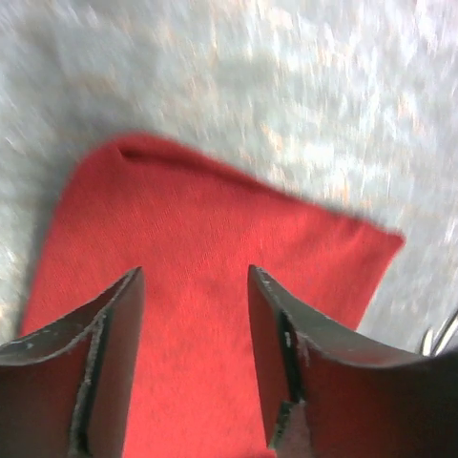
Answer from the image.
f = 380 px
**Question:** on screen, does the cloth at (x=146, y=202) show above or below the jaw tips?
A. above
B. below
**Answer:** A

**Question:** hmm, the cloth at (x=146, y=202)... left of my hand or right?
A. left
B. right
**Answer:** A

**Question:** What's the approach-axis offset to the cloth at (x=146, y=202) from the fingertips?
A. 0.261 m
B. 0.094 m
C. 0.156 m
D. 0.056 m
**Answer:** D

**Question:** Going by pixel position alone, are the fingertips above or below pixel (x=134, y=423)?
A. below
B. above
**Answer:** B

